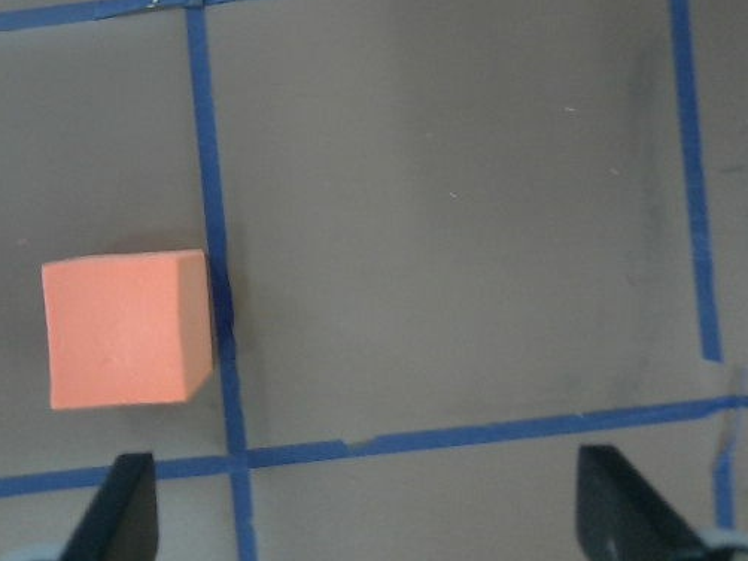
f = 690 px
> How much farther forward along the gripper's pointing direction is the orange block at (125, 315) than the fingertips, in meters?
Roughly 0.129 meters.
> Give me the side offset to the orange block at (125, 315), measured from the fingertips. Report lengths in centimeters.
Left 9.0 centimeters.
